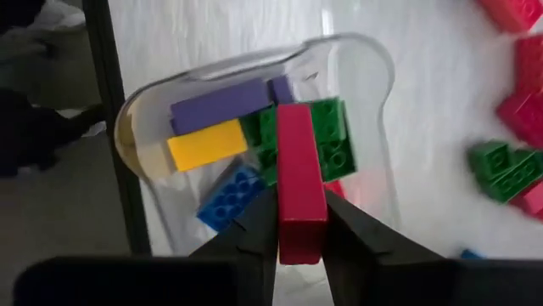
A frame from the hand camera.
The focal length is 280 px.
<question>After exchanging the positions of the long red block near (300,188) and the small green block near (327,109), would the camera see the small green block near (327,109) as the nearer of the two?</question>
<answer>yes</answer>
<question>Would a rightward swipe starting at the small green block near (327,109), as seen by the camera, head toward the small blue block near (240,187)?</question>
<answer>no</answer>
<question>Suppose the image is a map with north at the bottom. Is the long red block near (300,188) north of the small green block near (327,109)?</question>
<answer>yes</answer>
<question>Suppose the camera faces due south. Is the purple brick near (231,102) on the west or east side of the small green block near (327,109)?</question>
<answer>east</answer>
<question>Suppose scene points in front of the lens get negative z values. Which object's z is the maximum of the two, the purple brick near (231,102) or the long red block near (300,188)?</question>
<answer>the long red block</answer>
